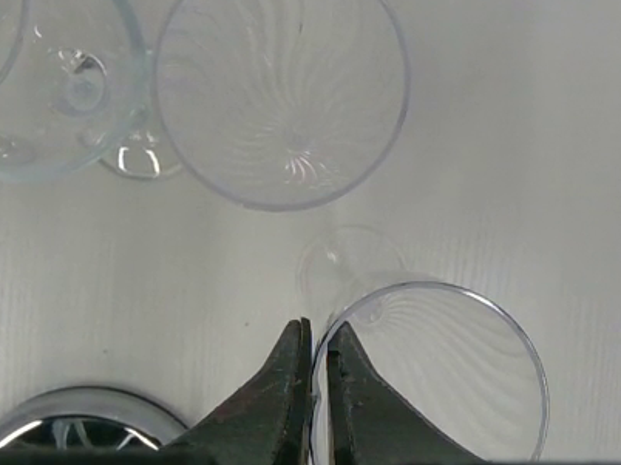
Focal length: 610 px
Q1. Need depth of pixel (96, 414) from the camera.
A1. about 326 millimetres

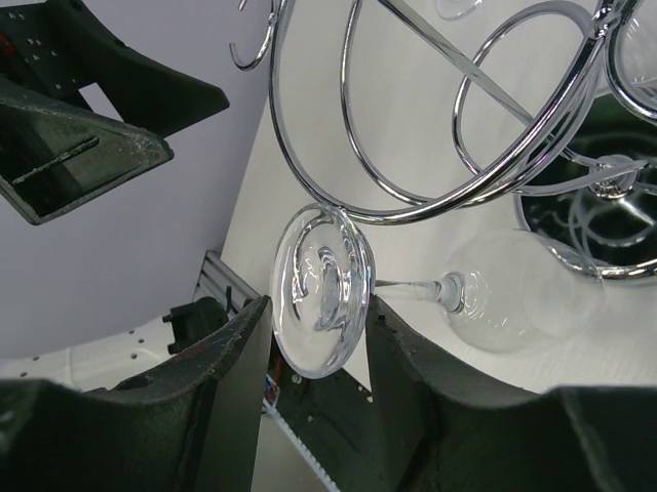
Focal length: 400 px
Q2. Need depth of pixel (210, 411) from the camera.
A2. about 67 millimetres

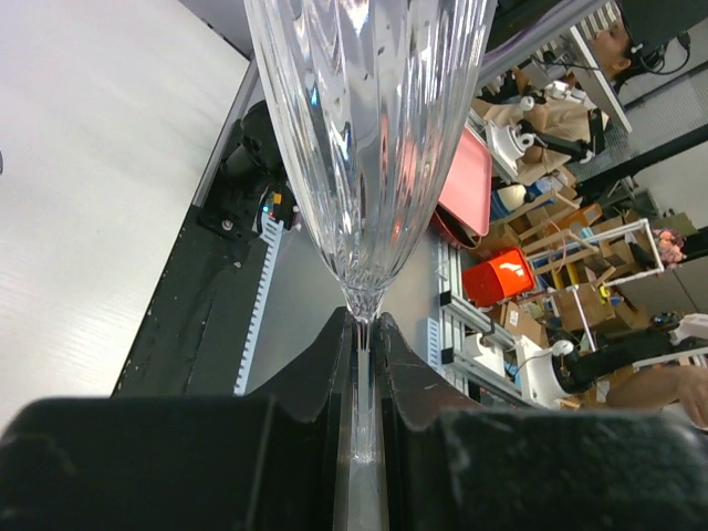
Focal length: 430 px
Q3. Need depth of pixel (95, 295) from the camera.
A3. about 408 millimetres

